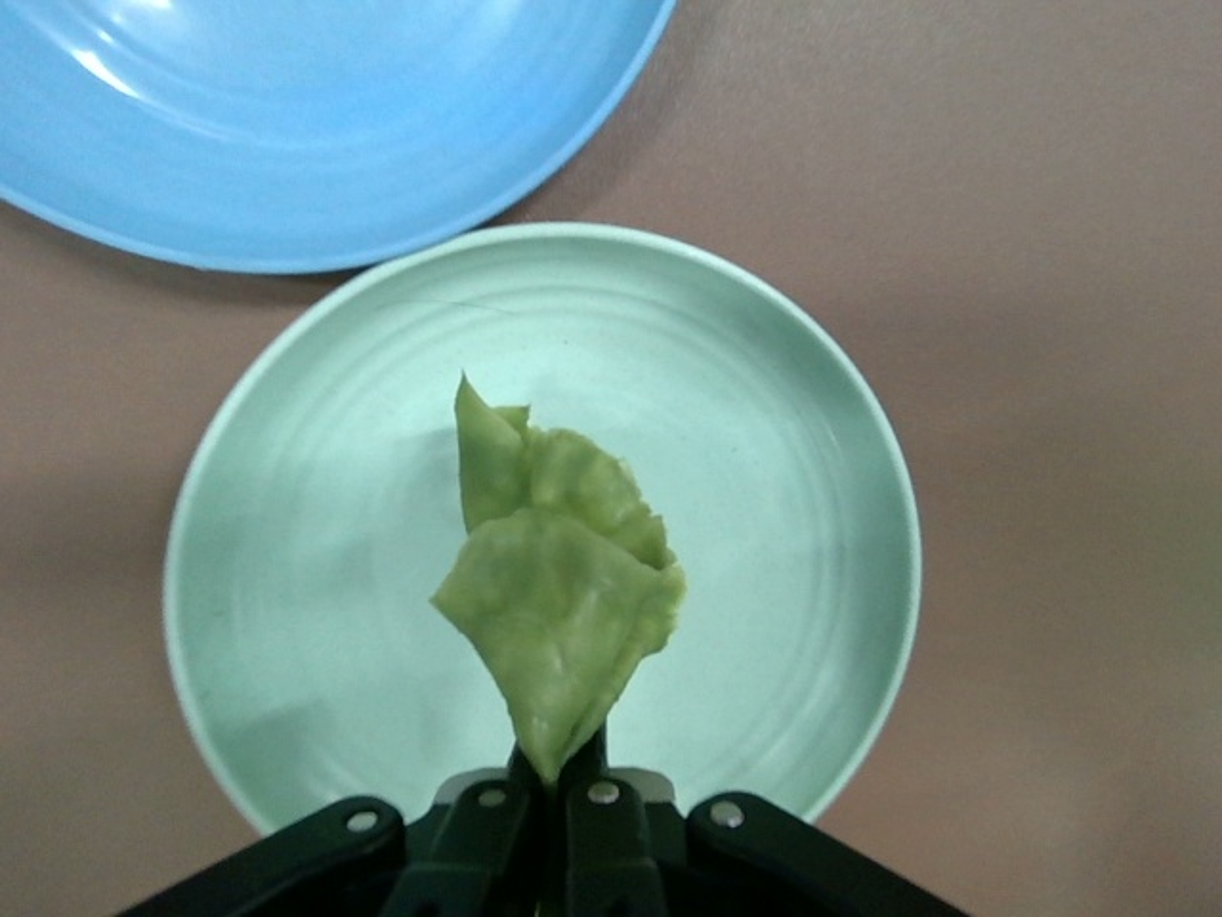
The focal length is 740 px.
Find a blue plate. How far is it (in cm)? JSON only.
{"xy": [289, 113], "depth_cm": 18.7}
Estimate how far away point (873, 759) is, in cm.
27.2
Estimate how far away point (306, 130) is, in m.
0.188
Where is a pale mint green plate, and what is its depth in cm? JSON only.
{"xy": [766, 440], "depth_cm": 21.9}
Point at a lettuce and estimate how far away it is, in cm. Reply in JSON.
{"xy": [554, 591], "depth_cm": 14.5}
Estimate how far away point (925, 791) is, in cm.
27.9
